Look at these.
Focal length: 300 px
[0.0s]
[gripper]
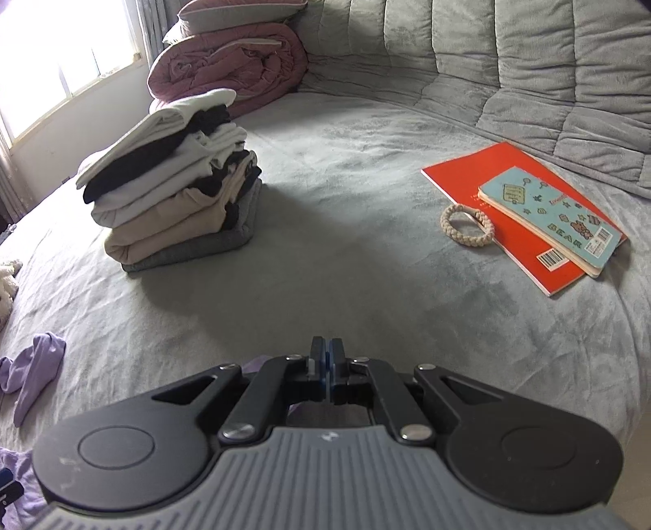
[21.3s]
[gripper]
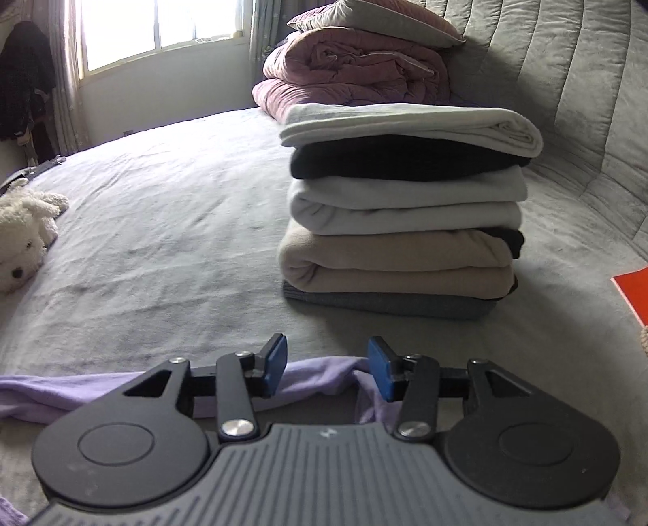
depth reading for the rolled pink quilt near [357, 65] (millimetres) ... 675
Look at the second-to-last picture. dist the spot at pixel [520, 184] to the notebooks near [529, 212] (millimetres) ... 54
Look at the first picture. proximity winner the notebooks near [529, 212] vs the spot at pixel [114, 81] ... notebooks near [529, 212]
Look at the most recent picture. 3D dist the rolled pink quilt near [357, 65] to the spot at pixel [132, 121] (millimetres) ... 2024
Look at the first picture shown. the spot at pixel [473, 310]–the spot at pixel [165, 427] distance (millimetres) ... 222
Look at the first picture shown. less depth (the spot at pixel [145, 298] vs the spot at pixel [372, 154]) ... spot at pixel [145, 298]
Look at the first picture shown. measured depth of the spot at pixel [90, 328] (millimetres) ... 287
